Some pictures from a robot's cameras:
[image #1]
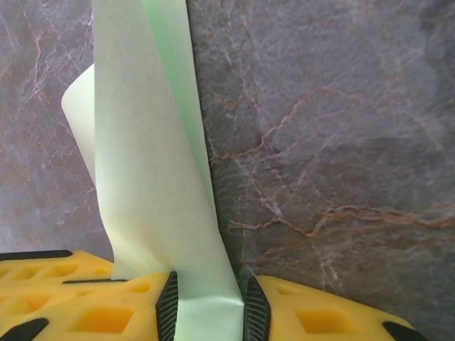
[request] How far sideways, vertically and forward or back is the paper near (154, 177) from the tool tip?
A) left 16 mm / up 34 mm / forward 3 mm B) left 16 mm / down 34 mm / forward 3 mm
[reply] A) left 16 mm / up 34 mm / forward 3 mm
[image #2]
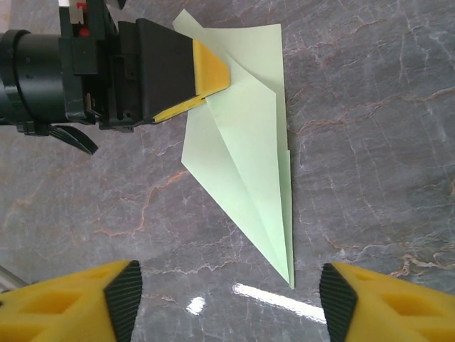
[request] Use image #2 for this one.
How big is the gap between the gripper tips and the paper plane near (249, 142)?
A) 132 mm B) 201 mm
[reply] A) 132 mm
